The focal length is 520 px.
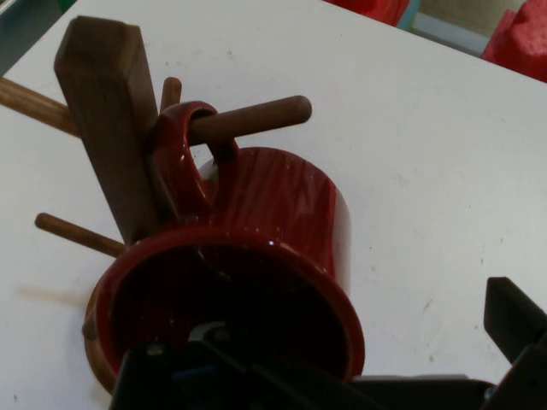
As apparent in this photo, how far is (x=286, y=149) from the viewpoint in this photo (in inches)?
21.03

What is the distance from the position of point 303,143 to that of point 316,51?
0.135m

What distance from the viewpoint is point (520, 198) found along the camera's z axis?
526mm

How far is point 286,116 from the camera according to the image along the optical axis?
17.5 cm

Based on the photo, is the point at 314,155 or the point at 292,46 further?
the point at 292,46

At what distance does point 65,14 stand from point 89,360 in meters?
0.409

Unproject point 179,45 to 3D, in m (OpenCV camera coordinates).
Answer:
(-0.108, -0.183, 0.598)

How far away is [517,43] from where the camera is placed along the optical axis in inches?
27.29

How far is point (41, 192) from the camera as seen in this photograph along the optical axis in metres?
0.490

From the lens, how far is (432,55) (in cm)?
61.7

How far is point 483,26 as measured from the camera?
134.7cm

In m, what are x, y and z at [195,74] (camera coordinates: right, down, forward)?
(-0.088, -0.145, 0.578)

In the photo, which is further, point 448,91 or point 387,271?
point 448,91

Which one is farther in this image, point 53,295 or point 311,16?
point 311,16

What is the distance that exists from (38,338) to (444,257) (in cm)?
36.1

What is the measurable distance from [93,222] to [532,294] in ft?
1.332

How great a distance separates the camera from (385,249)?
48.7 centimetres

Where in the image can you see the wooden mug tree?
(107, 120)
